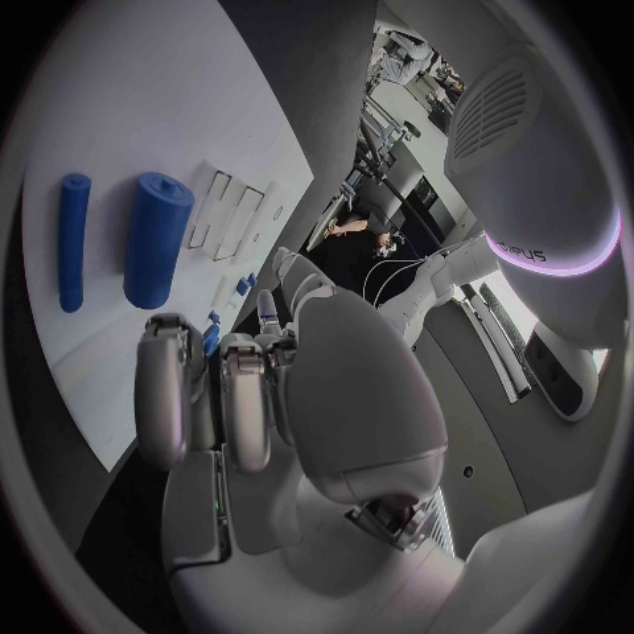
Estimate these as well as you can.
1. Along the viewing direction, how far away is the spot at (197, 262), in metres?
Around 0.156 m
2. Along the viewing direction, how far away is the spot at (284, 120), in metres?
Around 0.136 m
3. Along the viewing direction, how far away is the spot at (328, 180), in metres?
Around 0.470 m
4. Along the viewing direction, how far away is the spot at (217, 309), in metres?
Around 0.275 m
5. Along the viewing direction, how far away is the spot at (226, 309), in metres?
Around 0.326 m
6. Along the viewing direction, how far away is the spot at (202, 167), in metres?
Around 0.096 m
